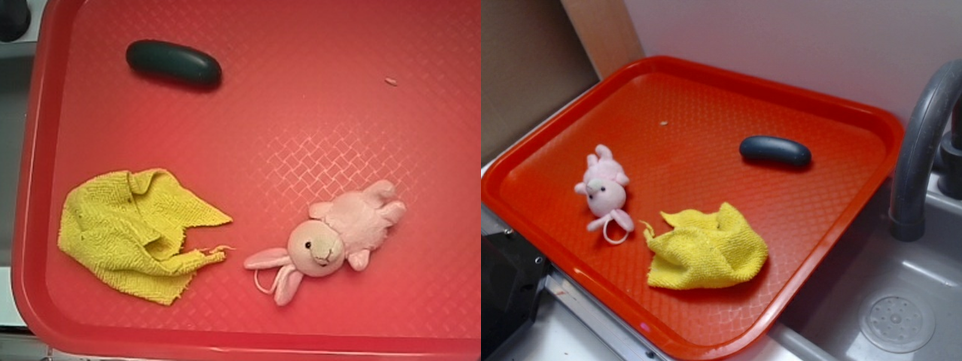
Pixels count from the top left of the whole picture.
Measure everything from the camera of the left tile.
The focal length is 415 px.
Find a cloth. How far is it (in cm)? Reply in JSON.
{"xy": [129, 232], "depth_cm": 28.6}
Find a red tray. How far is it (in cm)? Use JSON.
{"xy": [330, 332], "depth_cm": 28.8}
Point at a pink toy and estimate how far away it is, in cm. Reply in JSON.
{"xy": [330, 237], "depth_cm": 27.6}
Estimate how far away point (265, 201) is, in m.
0.30
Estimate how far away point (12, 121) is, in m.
0.32
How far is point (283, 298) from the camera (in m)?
0.28
